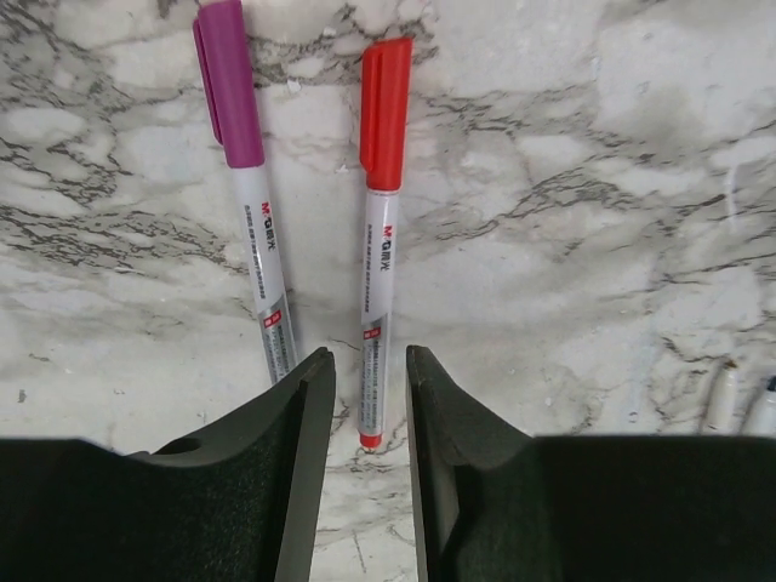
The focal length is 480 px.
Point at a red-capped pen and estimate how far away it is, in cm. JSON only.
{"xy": [377, 232], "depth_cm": 14.8}
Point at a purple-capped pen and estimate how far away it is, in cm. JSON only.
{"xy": [251, 195], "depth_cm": 14.0}
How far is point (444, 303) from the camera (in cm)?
17.1
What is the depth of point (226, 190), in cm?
14.8
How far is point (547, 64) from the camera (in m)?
0.140
